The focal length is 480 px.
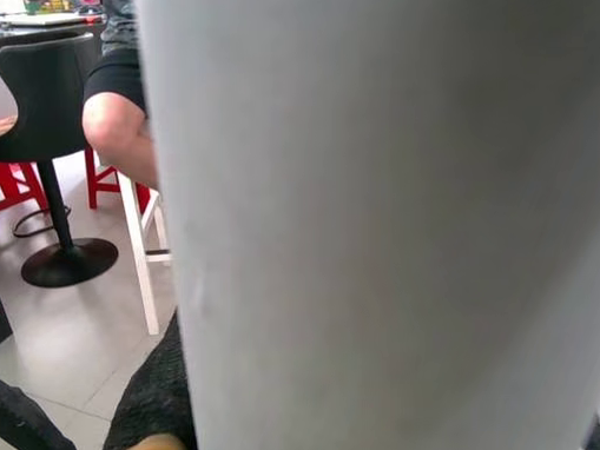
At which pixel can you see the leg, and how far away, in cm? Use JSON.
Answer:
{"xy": [400, 239], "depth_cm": 4.7}

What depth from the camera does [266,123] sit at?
4.7 centimetres

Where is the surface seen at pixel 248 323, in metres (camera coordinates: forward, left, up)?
(0.054, 0.006, -0.011)

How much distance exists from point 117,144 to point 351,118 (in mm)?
1011

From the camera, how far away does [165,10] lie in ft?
0.163

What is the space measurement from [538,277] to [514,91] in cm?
1.9

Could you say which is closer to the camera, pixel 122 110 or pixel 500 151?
pixel 500 151

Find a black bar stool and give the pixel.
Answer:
(48, 170)

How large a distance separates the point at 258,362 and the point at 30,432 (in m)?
0.252

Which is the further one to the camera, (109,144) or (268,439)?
(109,144)

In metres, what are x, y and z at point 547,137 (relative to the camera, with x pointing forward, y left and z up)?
(0.044, -0.023, 0.008)

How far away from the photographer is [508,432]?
0.055 meters

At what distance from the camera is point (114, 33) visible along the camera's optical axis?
1076mm

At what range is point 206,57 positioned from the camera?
0.048m

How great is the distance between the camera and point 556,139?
4.4 cm

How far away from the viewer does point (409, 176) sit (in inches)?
1.76

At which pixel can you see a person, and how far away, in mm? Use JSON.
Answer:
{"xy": [117, 98], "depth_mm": 964}

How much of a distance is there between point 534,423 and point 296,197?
0.039 meters

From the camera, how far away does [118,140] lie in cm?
96.3
